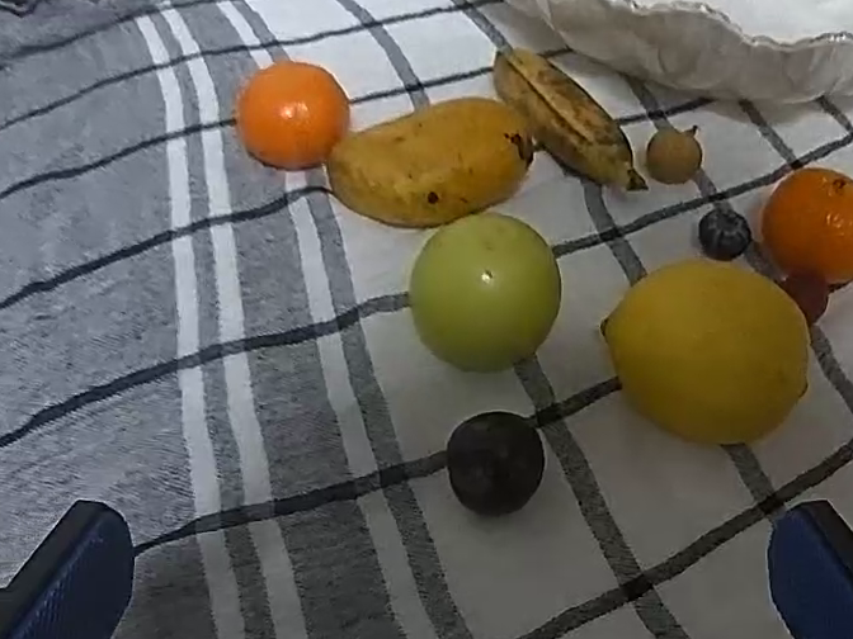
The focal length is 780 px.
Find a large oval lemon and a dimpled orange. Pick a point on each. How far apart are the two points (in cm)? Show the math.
Large oval lemon: at (707, 353), depth ≈ 20.8 cm
Dimpled orange: at (292, 113), depth ≈ 29.5 cm
Offset in the image plane ≈ 15.8 cm
Depth offset = 29.5 - 20.8 = 8.7 cm
Total distance = sqrt(offset in the image plane^2 + depth offset^2) = sqrt(15.8^2 + 8.7^2) = 18.0 cm
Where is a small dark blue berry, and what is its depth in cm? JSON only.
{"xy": [725, 232], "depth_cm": 28.4}
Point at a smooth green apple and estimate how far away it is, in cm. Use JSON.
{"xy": [484, 290], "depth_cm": 23.2}
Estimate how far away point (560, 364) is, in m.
0.256
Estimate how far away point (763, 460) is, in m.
0.235
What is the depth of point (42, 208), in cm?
29.5
